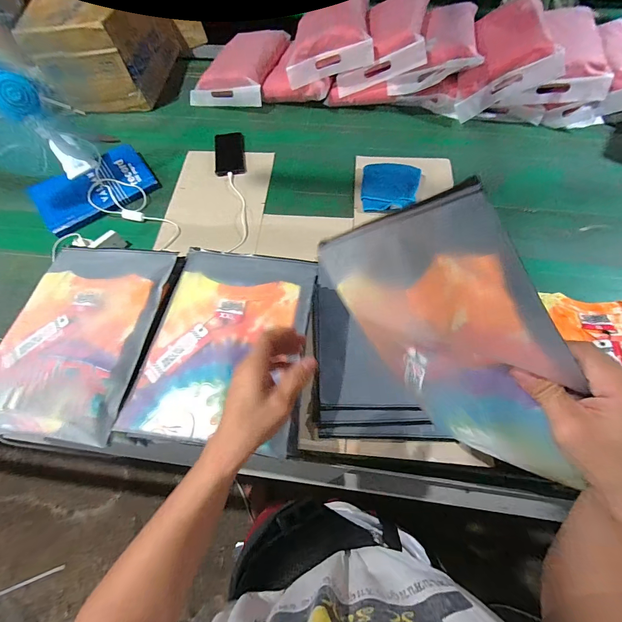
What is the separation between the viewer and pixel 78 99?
0.952 m

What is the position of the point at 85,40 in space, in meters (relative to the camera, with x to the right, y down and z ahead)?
(-0.578, -0.693, 0.785)

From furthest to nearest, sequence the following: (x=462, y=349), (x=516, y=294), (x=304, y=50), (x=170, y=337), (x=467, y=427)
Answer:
(x=304, y=50) → (x=170, y=337) → (x=467, y=427) → (x=462, y=349) → (x=516, y=294)

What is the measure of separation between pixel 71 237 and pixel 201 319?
0.512m

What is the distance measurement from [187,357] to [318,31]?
93.9 cm

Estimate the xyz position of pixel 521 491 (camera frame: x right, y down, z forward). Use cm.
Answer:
(32.4, 27.7, 47.2)

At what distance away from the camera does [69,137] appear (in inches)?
33.33

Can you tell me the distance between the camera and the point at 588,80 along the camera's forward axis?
764 millimetres

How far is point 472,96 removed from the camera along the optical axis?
2.710 feet

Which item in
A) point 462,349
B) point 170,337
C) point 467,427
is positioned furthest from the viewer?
point 170,337

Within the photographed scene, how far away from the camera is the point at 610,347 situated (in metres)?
0.530

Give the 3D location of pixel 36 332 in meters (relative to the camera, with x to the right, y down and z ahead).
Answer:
(-0.468, 0.037, 0.522)

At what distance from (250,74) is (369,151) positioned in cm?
42.6

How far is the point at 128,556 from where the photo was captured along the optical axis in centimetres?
30.2

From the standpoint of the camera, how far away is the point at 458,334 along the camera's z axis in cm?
27.0

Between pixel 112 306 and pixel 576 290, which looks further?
pixel 576 290

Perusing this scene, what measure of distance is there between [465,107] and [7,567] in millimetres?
2278

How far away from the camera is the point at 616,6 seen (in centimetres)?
119.9

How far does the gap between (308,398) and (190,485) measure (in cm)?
31.5

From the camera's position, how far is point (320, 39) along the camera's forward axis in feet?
2.672

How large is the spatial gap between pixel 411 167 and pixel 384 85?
268 mm

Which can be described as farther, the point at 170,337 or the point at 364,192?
the point at 364,192

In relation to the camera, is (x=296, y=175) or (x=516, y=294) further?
(x=296, y=175)
